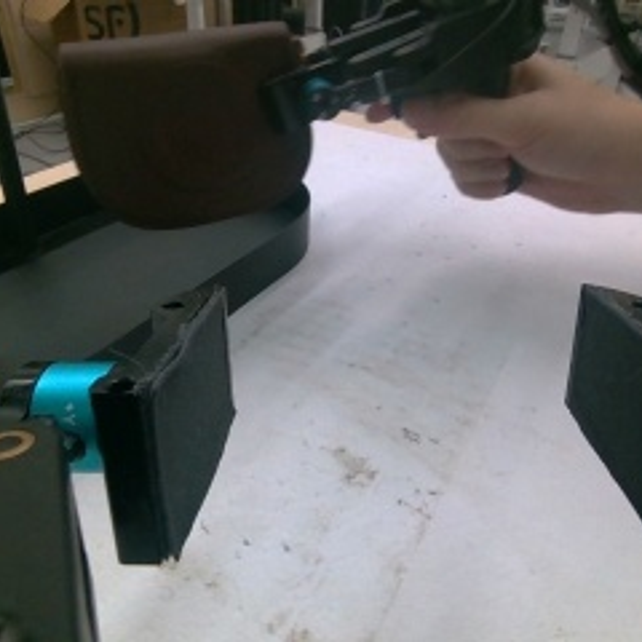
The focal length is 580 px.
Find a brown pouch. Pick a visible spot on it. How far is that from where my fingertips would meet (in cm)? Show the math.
Where the fingertips would meet: pixel (400, 359), depth ≈ 11.4 cm
Brown pouch: pixel (185, 161), depth ≈ 26.9 cm
Forward = object depth − fingertip depth = 26.9 − 11.4 = 15.5 cm
Right of the fingertips ≈ -8.6 cm
Down from the fingertips ≈ -8.1 cm
Total distance = √(forward² + right² + down²) = √(15.5² + (-8.6)² + (-8.1)²) = 19.5 cm
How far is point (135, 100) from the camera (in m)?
0.249
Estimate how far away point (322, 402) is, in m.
0.260
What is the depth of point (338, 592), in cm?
18.7
